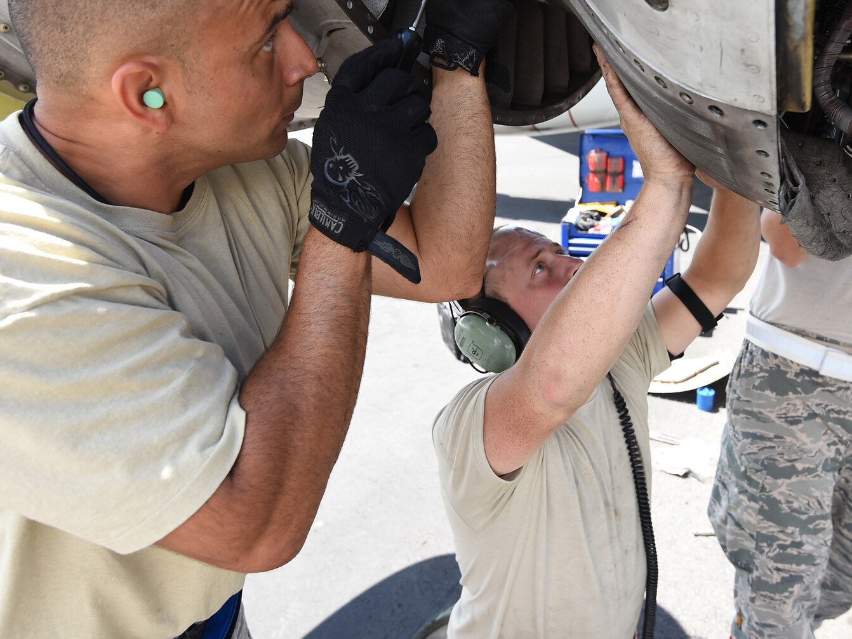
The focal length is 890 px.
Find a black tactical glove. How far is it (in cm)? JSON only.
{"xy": [369, 153], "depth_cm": 83.1}
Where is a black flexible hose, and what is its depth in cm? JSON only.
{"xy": [640, 516], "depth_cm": 112.9}
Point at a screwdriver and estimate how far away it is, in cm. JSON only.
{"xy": [416, 28], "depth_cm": 94.6}
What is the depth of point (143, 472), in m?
0.672
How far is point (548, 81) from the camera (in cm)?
120.6
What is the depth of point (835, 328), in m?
1.355
